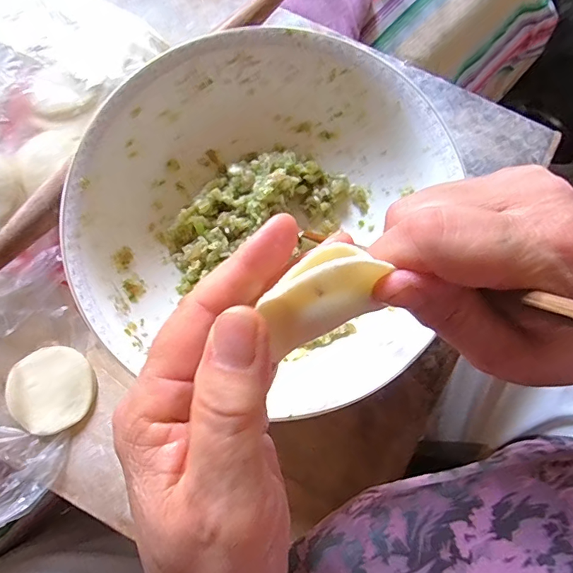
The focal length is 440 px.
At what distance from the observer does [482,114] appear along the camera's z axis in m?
0.342

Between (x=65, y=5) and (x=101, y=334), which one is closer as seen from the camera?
(x=101, y=334)

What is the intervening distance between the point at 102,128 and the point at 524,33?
496mm

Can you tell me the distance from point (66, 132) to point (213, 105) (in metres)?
0.110

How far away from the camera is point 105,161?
262mm

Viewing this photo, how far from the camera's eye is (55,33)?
1.035 feet

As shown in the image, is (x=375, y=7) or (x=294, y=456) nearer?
(x=294, y=456)

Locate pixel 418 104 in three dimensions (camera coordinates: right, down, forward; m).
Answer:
(0.075, -0.104, 0.262)

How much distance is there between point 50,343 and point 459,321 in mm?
266

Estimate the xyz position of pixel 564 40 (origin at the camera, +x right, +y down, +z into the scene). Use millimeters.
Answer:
(504, -445, 847)

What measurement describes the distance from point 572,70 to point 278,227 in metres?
0.976

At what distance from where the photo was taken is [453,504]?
180 millimetres

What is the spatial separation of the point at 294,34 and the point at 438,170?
11.8 cm

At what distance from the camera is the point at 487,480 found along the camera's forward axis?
0.598 ft

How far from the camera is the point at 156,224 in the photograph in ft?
0.964

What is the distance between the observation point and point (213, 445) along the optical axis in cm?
11.5

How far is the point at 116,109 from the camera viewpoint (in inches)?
10.33

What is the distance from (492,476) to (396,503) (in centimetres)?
4.1

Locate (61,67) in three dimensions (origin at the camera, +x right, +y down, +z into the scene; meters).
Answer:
(-0.156, -0.151, 0.308)

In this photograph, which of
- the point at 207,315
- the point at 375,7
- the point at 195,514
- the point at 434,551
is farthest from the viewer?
the point at 375,7

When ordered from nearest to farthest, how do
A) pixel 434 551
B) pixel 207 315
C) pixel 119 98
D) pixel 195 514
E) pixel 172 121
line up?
1. pixel 195 514
2. pixel 207 315
3. pixel 434 551
4. pixel 119 98
5. pixel 172 121

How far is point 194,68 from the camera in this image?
27.5 centimetres

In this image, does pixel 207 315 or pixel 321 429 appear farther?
pixel 321 429
